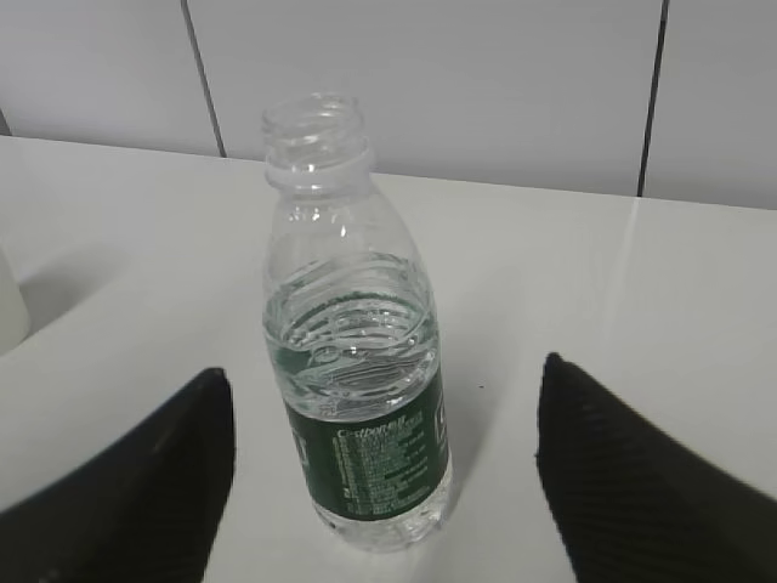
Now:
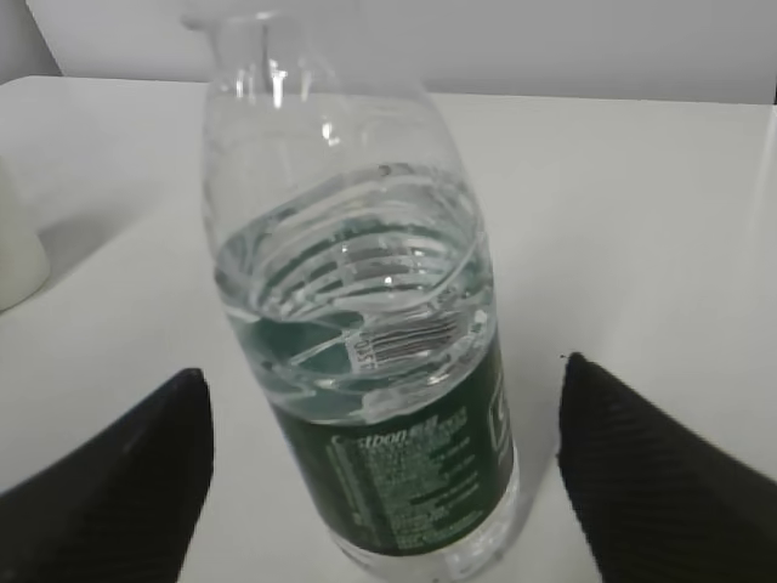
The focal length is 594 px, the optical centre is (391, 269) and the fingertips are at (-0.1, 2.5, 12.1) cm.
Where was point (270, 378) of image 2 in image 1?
[290, 390]
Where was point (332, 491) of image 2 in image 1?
[329, 472]
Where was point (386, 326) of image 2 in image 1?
[370, 358]
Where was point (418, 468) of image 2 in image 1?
[391, 452]
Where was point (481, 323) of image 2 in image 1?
[429, 360]
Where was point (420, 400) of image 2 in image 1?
[392, 406]
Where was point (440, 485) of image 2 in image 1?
[404, 464]
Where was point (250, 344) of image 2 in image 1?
[279, 363]
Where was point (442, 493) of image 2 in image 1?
[405, 471]
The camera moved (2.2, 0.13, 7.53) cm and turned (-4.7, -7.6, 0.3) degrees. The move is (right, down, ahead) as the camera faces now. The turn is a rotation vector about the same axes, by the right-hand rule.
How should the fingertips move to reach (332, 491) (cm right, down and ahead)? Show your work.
Match in image 1: (329, 472)
Lens distortion: small
Corrected for the turn = (329, 472) rotated by (4.7, 7.6, -0.3) degrees = (410, 418)
Parallax in x = 410 − 332 = 78 px
Pixels from centre = 410 − 391 = 19 px
Depth = (focal length × move right − pixels from centre × move ahead) ÷ parallax = (594 × 2.2 − 19 × 7.53) ÷ 78 = (1306.8 − 143.07) ÷ 78 = 1163.73 ÷ 78 = 14.9 cm
Right of the camera = (x − centre x) × depth ÷ focal length = (332 − 391) × 14.9 ÷ 594 = -1.5 cm
Down from the camera = (y − centre y) × depth ÷ focal length = (491 − 269) × 14.9 ÷ 594 = 5.6 cm
From the fingertips = (right, down, depth) − fingertips = (-1.5, 5.6, 14.9) − (-0.1, 2.5, 12.1) = (-1.4, 3.1, 2.8) cm
Is that point where the fingertips would close? no
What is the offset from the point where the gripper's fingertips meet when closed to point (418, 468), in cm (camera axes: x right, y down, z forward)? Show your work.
Match in image 1: (391, 452)
Lens distortion: small
Corrected for the turn = (391, 452) rotated by (4.7, 7.6, -0.3) degrees = (470, 401)
Parallax in y = 401 − 468 = -67 px
Pixels from centre = 401 − 269 = 132 px
Depth = (focal length × move down − pixels from centre × move ahead) ÷ parallax = (594 × 0.13 − 132 × 7.53) ÷ (-67) = (77.22 − 993.96) ÷ (-67) = -916.74 ÷ (-67) = 13.7 cm
Right of the camera = (x − centre x) × depth ÷ focal length = (418 − 391) × 13.7 ÷ 594 = 0.6 cm
Down from the camera = (y − centre y) × depth ÷ focal length = (468 − 269) × 13.7 ÷ 594 = 4.6 cm
From the fingertips = (right, down, depth) − fingertips = (0.6, 4.6, 13.7) − (-0.1, 2.5, 12.1) = (0.7, 2.1, 1.6) cm
Is that point where the fingertips would close? no
